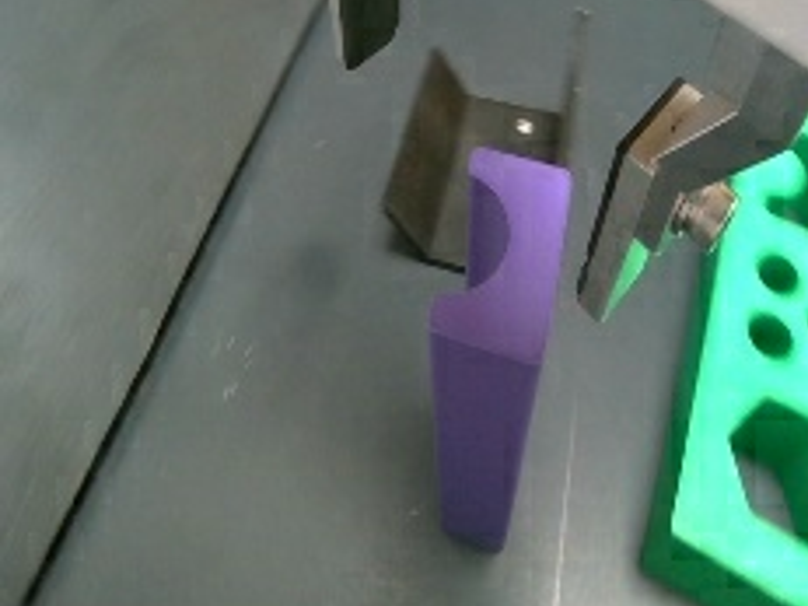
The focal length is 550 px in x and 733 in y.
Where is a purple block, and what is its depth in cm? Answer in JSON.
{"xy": [487, 341], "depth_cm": 16.1}
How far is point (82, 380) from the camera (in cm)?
29.6
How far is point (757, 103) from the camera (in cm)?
9.0
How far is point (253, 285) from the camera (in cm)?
35.3
